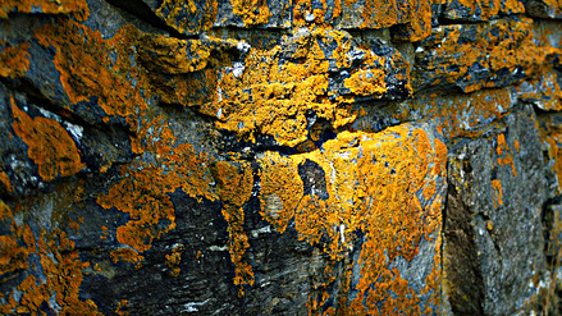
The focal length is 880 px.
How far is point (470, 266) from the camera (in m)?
1.521
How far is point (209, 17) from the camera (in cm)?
116.0
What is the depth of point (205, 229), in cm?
117.5
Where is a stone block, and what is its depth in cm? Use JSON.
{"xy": [305, 86], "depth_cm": 125.9}
